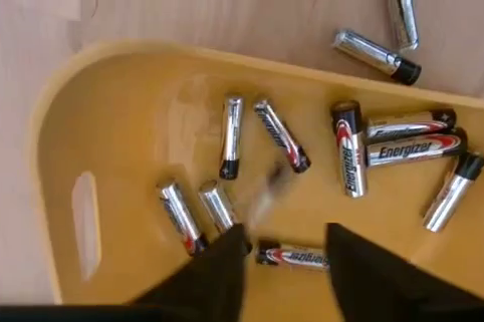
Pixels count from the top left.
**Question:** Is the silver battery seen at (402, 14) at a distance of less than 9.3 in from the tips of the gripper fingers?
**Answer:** Yes.

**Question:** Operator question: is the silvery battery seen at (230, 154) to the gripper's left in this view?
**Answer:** Yes.

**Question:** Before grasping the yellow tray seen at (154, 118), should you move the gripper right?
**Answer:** No.

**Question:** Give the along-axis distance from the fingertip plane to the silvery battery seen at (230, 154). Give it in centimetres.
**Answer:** 5.7 cm.

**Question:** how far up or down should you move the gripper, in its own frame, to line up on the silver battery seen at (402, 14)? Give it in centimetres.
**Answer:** Up 7.5 cm.

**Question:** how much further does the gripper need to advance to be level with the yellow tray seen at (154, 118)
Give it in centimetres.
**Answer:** 5.6 cm.

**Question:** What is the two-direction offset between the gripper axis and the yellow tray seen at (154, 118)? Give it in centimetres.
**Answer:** Left 6.0 cm, then up 3.2 cm.

